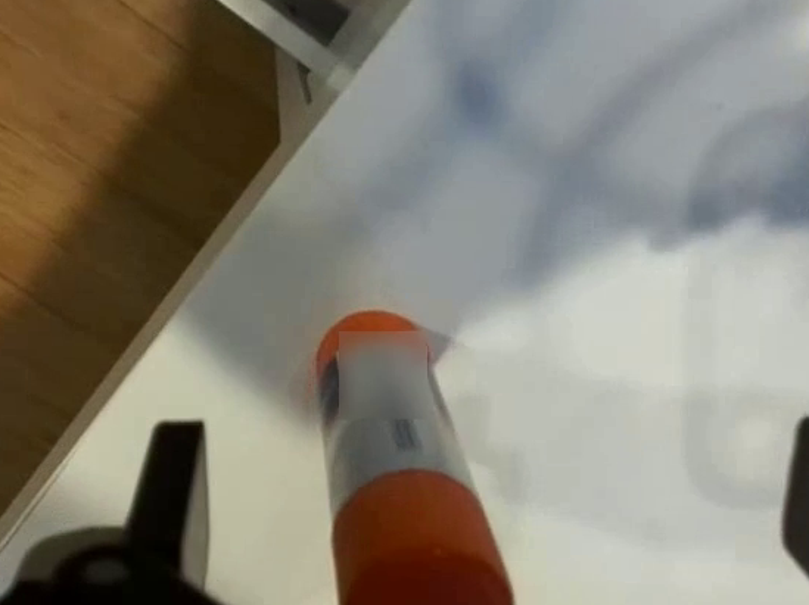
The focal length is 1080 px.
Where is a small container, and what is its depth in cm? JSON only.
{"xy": [428, 604], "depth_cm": 16.3}
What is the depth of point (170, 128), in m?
0.98
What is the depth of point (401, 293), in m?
0.25
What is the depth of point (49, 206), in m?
1.00
